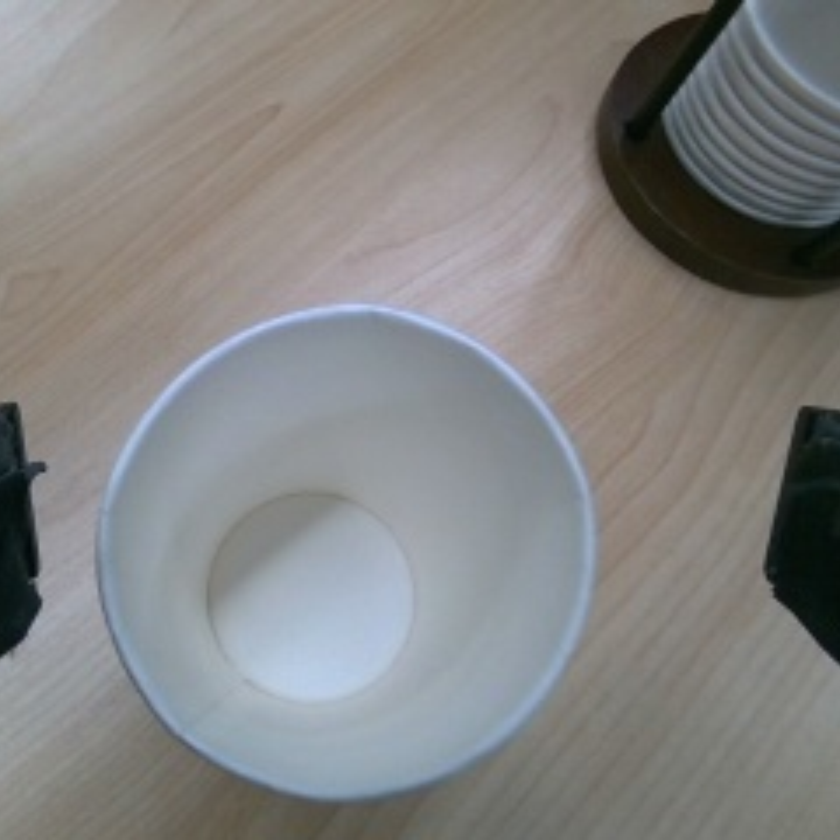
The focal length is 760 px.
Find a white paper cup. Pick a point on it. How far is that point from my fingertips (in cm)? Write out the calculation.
Where the fingertips would meet: at (389, 433), depth ≈ 11.2 cm
White paper cup: at (344, 551), depth ≈ 20.3 cm
Forward = object depth − fingertip depth = 20.3 − 11.2 = 9.1 cm
Right of the fingertips ≈ -0.4 cm
Down from the fingertips ≈ 3.3 cm
Total distance = √(forward² + right² + down²) = √(9.1² + (-0.4)² + 3.3²) = 9.7 cm
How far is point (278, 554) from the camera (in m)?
0.202
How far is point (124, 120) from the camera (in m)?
0.245
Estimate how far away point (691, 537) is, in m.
0.212
